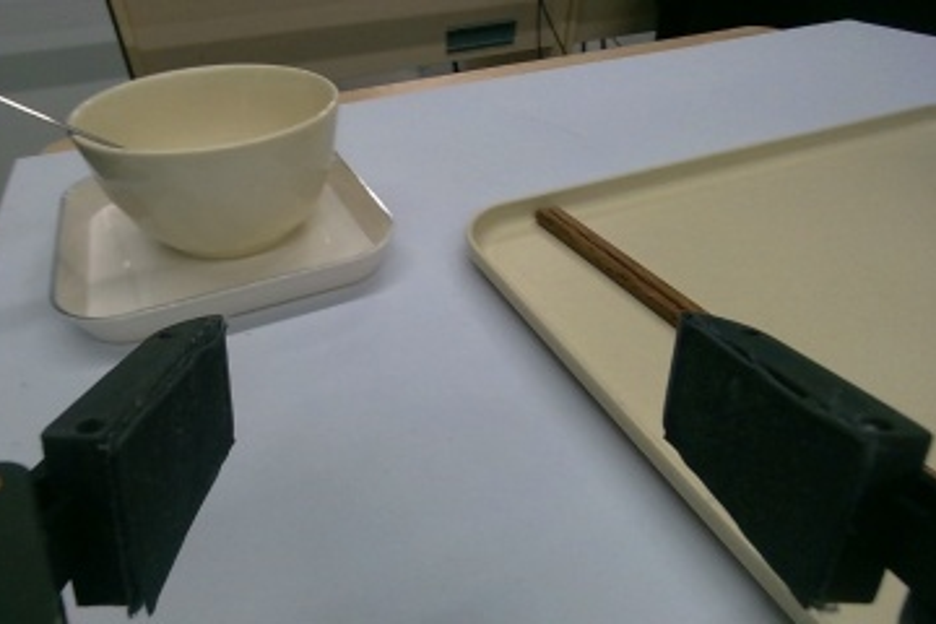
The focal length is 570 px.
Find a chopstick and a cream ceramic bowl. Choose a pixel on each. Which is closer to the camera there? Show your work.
Chopstick: at (614, 263), depth ≈ 25.1 cm
Cream ceramic bowl: at (222, 128), depth ≈ 31.4 cm
Depths: 25.1 < 31.4
Closer to the camera: chopstick
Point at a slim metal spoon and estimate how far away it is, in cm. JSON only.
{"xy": [71, 128], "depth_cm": 23.9}
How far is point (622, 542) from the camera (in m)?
0.158
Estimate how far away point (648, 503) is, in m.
0.167
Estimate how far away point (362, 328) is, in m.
0.236
